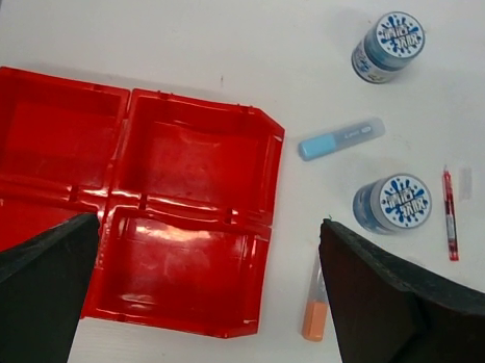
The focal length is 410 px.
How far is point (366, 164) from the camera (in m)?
0.527
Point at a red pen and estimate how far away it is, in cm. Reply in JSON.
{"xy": [453, 244], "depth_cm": 51.5}
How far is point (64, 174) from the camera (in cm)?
49.2
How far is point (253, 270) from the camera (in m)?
0.453
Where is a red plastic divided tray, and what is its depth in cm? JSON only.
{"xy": [175, 172], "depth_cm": 50.3}
